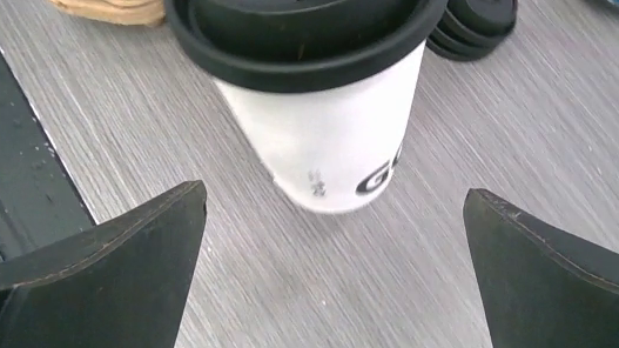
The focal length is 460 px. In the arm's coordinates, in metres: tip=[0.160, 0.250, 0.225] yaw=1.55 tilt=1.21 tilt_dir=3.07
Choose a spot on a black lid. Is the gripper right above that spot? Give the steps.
Black lid: at (478, 17)
Spot straight below the gripper: (300, 257)
Gap right in the picture: about 0.136 m
Gap up in the picture: about 0.188 m
Picture right, in the arm's axes = (cos(yaw), sin(yaw)) = (cos(1.55), sin(1.55)) = (0.021, 1.000)
Picture up, in the arm's axes = (-sin(yaw), cos(yaw)) = (-1.000, 0.021)
Move = gap right * picture right + gap up * picture up = 0.136 * (0.021, 1.000) + 0.188 * (-1.000, 0.021) = (-0.185, 0.140) m
New position = tip + move = (0.160, 0.250) + (-0.185, 0.140) = (-0.025, 0.390) m
Length of the move = sqrt((-0.185)^2 + 0.140^2) = 0.232 m
Lined up (within 0.02 m)? 0.232 >= 0.02, so no
